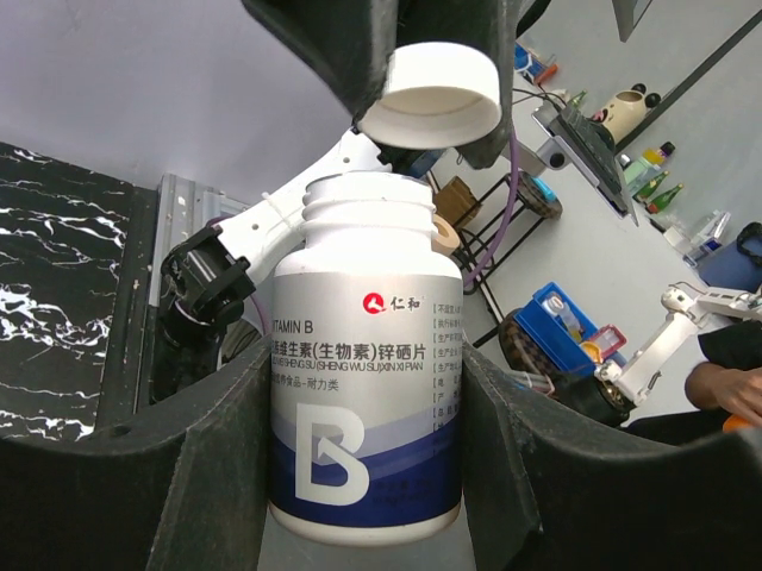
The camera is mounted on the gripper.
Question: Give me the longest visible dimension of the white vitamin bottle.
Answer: Somewhere around 8.4 cm.

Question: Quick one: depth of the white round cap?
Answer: I'd say 11.8 cm.

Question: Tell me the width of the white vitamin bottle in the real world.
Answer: Just about 4.7 cm.

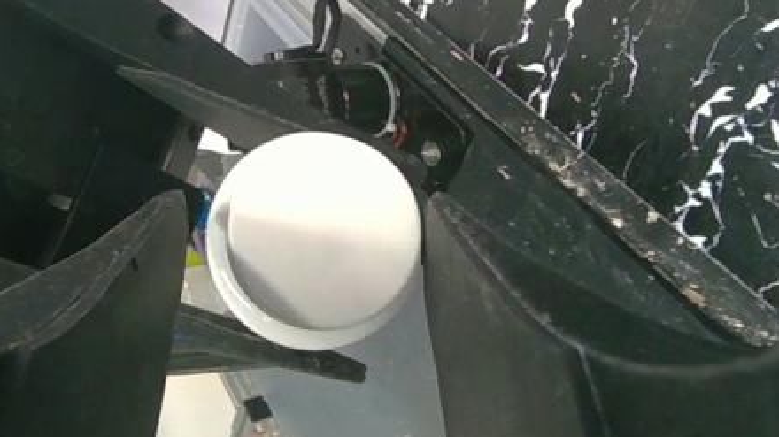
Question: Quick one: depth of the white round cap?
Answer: I'd say 14.4 cm.

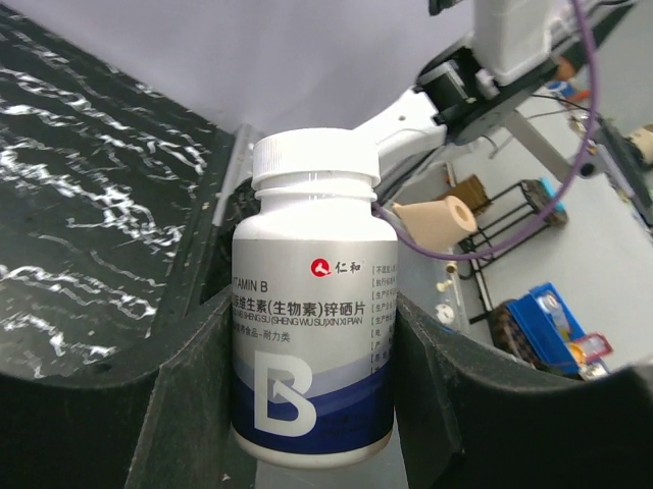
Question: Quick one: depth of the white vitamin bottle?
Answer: I'd say 10.2 cm.

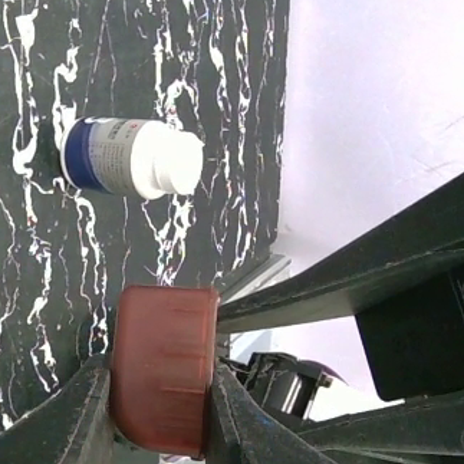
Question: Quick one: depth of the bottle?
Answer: I'd say 35.0 cm.

